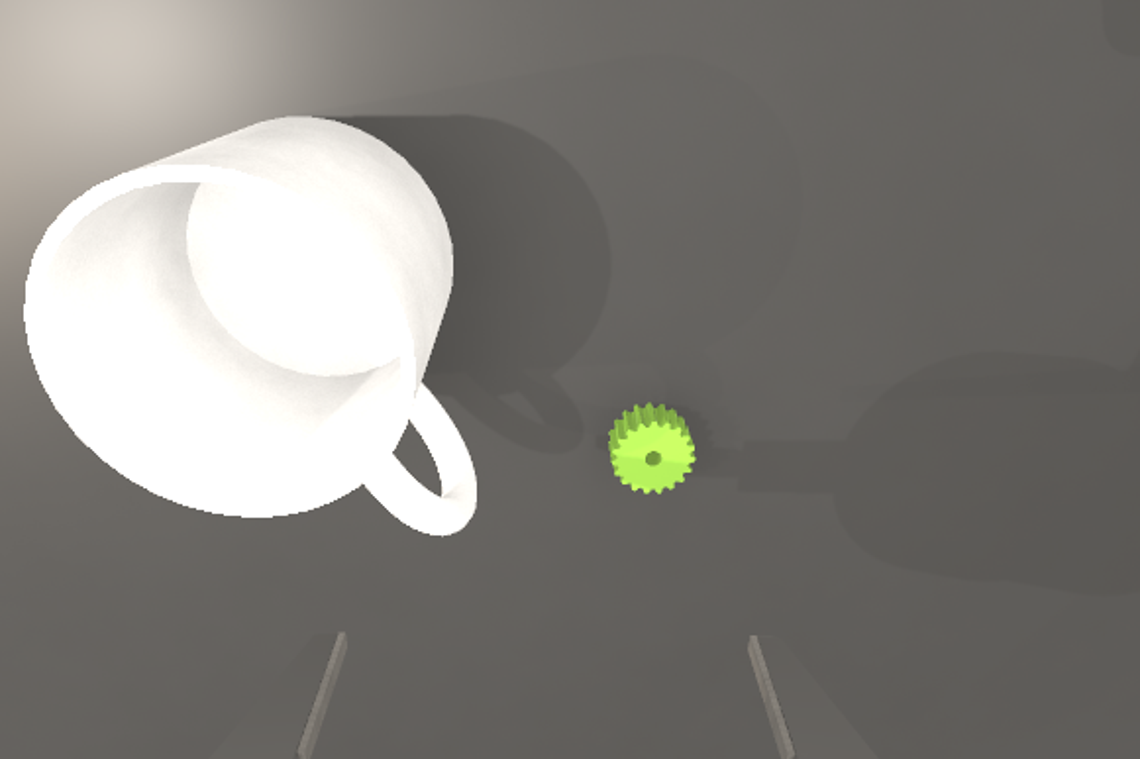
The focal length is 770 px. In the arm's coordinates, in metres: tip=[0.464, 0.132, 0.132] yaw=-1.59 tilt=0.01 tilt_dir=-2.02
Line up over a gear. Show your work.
Gear: at (650, 448)
Going straight down, the gripper lands at: (546, 412)
Error right in the image: about 0.033 m
Error up in the image: about -0.005 m
Image right, in the arm's axes = (cos(yaw), sin(yaw)) = (cos(-1.59), sin(-1.59)) = (-0.019, -1.000)
Image up, in the arm's axes = (-sin(yaw), cos(yaw)) = (1.000, -0.019)
Move = error right * image right + error up * image up = 0.033 * (-0.019, -1.000) + (-0.005) * (1.000, -0.019) = (-0.006, -0.033) m
Goal = tip + move = (0.464, 0.132) + (-0.006, -0.033) = (0.458, 0.099) m
Distance to move = sqrt((-0.006)^2 + (-0.033)^2) = 0.034 m
Lined up before the move (within 0.02 m)? 0.034 >= 0.02, so no
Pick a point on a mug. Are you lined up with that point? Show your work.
Mug: at (256, 324)
Going straight down, the gripper lands at: (546, 412)
Error right in the image: about -0.088 m
Error up in the image: about 0.031 m
Image right, in the arm's axes = (cos(yaw), sin(yaw)) = (cos(-1.59), sin(-1.59)) = (-0.019, -1.000)
Image up, in the arm's axes = (-sin(yaw), cos(yaw)) = (1.000, -0.019)
Move = error right * image right + error up * image up = -0.088 * (-0.019, -1.000) + 0.031 * (1.000, -0.019) = (0.033, 0.087) m
Goal = tip + move = (0.464, 0.132) + (0.033, 0.087) = (0.497, 0.219) m
Distance to move = sqrt(0.033^2 + 0.087^2) = 0.093 m
Lined up (within 0.02 m)? 0.093 >= 0.02, so no
